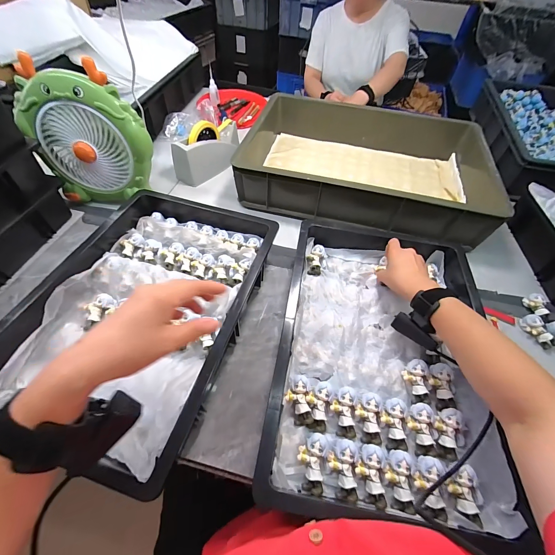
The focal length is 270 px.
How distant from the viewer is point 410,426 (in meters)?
0.378

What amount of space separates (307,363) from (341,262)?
8.91 inches

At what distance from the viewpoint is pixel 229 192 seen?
2.409 feet

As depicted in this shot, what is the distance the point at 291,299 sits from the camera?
1.458 feet

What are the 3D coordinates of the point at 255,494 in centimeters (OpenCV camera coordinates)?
(-2.3, 22.4, 28.4)

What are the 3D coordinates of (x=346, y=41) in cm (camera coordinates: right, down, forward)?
(25.2, -86.4, 100.5)

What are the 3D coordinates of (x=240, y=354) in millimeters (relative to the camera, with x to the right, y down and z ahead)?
(-64, 132, 472)

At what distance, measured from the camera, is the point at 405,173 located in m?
0.765

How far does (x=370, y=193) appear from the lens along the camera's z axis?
59.3 cm

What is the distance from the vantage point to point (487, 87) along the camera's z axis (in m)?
0.813

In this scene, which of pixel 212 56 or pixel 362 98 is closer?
pixel 362 98

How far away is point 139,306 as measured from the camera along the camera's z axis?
0.738 ft

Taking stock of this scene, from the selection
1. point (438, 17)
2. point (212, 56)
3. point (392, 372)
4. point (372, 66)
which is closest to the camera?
point (392, 372)

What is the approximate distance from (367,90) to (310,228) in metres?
0.647

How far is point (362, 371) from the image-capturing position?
0.438m

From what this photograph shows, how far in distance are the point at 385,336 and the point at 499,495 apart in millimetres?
229

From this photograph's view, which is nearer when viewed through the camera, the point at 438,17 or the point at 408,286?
the point at 408,286

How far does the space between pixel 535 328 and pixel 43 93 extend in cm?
100.7

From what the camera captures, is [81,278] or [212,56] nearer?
[81,278]

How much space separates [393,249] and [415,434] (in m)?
0.290

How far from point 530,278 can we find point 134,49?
133.5cm

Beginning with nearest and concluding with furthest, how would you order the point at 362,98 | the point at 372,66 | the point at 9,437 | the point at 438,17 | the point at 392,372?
the point at 9,437 → the point at 392,372 → the point at 362,98 → the point at 372,66 → the point at 438,17

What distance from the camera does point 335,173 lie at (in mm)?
778
